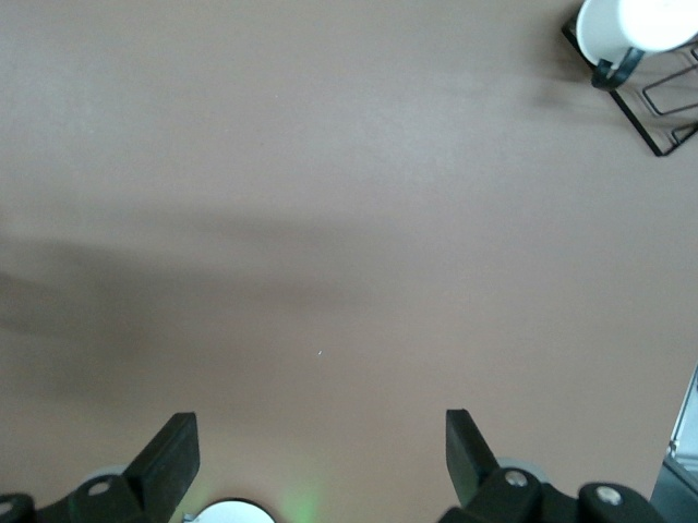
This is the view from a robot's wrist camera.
Question: Need depth of the surface at (375, 402) from the camera. Answer in a sentence.
Answer: Relative to the camera, the surface at (375, 402) sits at a depth of 65.3 centimeters.

Question: Estimate how far the surface at (354, 416) lies from the surface at (191, 95) in the physical scene. Answer in a sentence.
Answer: The surface at (354, 416) lies at a distance from the surface at (191, 95) of about 52.1 centimeters.

Question: When you look at this picture and think about how far things are from the camera, which would you say is nearer, the surface at (354, 416) or the surface at (191, 95)? Answer in a sentence.
Answer: Of the surface at (354, 416) and the surface at (191, 95), nearest the camera position is the surface at (191, 95).

Question: Give me the depth of the surface at (476, 57). Answer in a sentence.
Answer: The surface at (476, 57) sits 54.3 centimeters from the camera.

Question: Measure the straight-line distance from the surface at (375, 402) to the surface at (9, 257). Reply in plain English.
Answer: Straight-line distance, the surface at (375, 402) to the surface at (9, 257): 57.8 centimeters.

Question: Tell me how far into the scene the surface at (680, 171) sits, measured from the camera. Answer in a sentence.
Answer: The surface at (680, 171) appears at a camera distance of 57.5 centimeters.

Question: How long would a straight line from the surface at (645, 291) to the surface at (680, 171) be? Answer in a sentence.
Answer: The real-world distance between the surface at (645, 291) and the surface at (680, 171) is approximately 17.3 centimeters.

